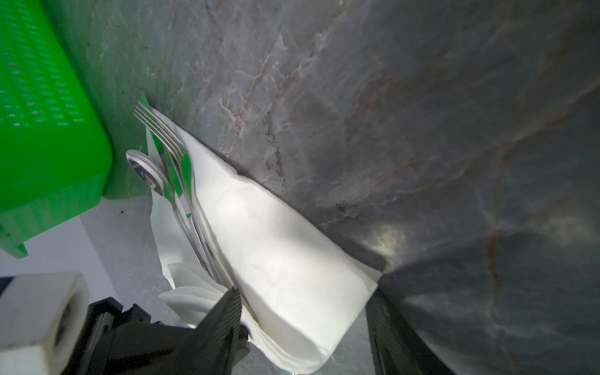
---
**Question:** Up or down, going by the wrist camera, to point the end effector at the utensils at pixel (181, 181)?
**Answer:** Nudge it up.

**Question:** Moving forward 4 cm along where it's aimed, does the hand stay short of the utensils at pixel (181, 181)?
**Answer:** yes

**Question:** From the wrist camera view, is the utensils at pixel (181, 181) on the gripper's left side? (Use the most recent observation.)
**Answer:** yes

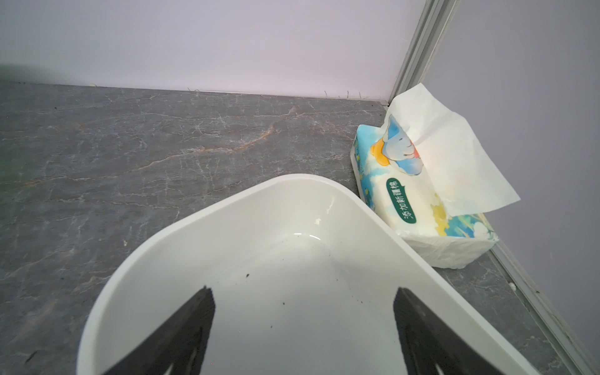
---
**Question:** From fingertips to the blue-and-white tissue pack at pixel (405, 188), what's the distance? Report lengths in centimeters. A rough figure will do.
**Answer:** Looks like 13 cm.

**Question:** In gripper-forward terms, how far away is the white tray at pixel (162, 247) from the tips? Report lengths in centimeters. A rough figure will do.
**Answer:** That'd be 3 cm.

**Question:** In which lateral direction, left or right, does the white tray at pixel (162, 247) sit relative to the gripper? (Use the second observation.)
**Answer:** Looks like left.

